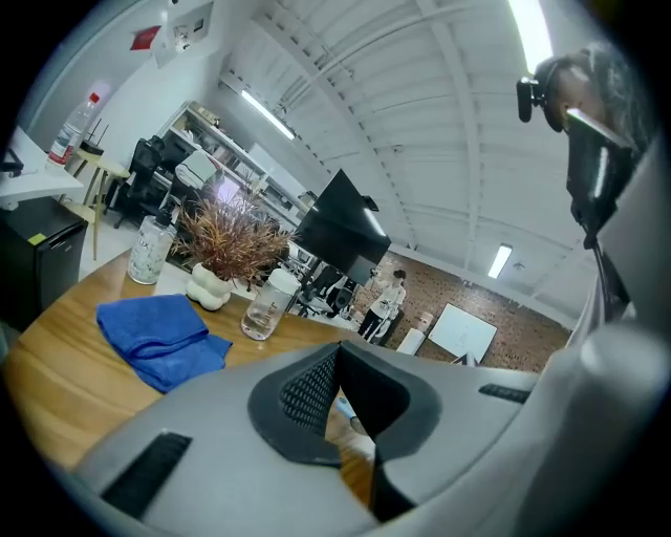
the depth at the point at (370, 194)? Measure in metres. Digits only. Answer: 3.190
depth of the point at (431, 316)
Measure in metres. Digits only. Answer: 3.289
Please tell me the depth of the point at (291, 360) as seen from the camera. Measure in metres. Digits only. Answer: 0.079
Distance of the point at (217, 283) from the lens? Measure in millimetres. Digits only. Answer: 277
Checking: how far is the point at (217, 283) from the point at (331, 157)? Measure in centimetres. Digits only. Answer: 326.1
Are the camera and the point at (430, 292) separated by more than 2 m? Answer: Yes
